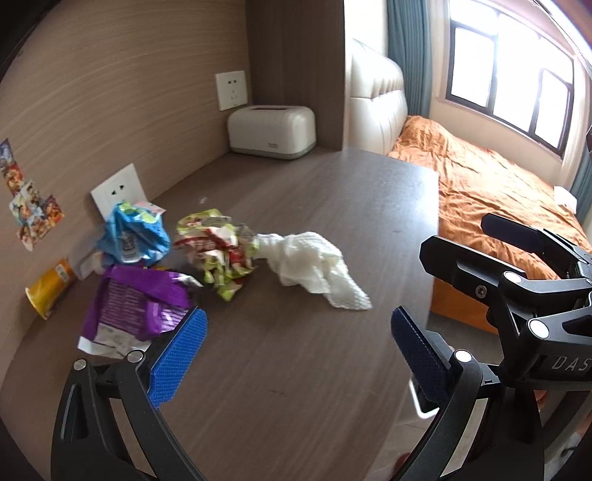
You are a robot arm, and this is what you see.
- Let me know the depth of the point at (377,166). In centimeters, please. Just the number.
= 39.1
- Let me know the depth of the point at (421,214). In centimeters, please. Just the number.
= 28.5
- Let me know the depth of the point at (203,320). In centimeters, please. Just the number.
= 10.3
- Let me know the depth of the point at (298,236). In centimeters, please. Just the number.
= 20.4
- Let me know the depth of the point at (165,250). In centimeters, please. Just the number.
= 23.9
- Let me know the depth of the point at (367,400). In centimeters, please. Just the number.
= 13.2
